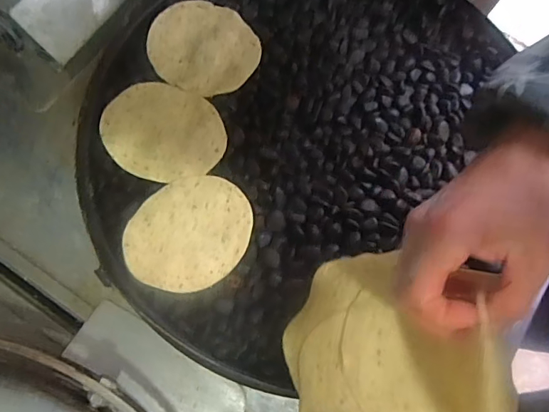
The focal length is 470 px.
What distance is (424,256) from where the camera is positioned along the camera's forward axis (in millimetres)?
283

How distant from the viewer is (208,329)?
48.8 centimetres

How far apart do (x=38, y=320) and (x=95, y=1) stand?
0.39 metres

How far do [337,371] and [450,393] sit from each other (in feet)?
0.28

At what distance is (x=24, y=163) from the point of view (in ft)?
1.88

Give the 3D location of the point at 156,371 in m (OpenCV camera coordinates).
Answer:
(-0.129, 0.180, 0.509)

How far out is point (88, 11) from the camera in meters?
0.57

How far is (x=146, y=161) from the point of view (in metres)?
0.52

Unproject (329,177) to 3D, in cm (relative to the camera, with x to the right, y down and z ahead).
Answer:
(6.4, -3.4, 55.4)

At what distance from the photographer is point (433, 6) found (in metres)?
0.61

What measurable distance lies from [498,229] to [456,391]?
147mm

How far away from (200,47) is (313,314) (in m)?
0.36

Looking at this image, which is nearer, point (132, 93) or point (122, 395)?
point (122, 395)

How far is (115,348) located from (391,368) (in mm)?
303

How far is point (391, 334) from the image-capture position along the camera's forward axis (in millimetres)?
373

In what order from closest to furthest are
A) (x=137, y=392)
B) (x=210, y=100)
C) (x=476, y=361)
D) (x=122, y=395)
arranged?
(x=476, y=361), (x=122, y=395), (x=137, y=392), (x=210, y=100)

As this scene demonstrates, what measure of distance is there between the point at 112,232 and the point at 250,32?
0.30 metres

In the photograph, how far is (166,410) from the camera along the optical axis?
0.50 metres

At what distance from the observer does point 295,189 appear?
54.7 cm

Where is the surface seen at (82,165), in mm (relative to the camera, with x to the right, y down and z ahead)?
(-215, -46, 515)

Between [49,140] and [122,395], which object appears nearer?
[122,395]

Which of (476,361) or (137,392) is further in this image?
(137,392)

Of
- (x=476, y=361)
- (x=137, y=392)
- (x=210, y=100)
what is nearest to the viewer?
(x=476, y=361)
